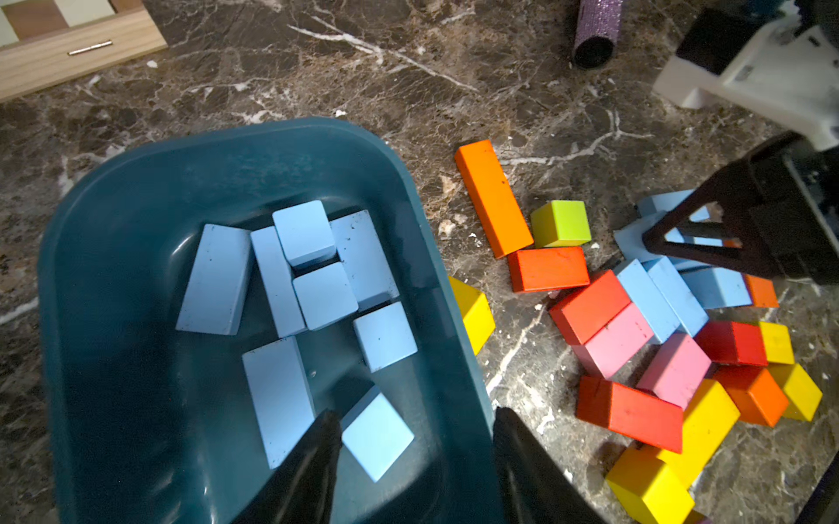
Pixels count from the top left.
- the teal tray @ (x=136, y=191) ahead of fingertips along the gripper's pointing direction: 80mm
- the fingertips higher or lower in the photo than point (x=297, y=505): Higher
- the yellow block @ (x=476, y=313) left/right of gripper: Right
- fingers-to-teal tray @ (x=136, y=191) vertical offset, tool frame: Up by 48mm
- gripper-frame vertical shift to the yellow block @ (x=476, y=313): Down by 33mm
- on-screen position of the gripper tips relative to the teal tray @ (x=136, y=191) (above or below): Below
